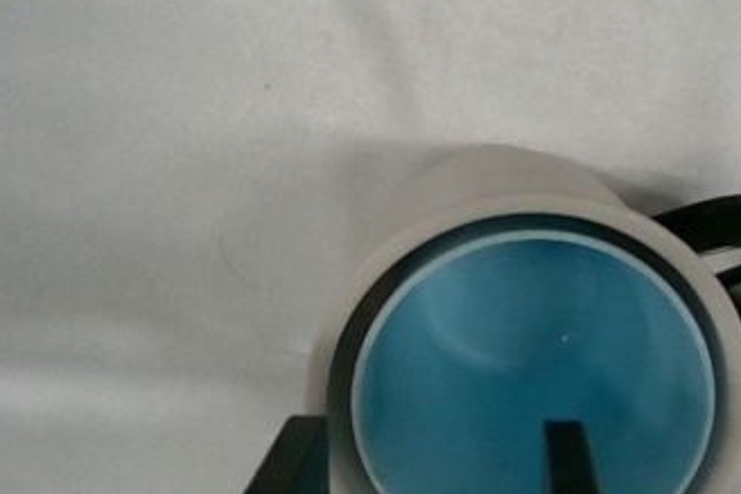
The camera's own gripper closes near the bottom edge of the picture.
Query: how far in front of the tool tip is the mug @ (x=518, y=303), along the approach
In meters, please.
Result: 0.093 m
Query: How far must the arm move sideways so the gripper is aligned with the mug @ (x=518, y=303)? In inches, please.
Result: 0.7 in right
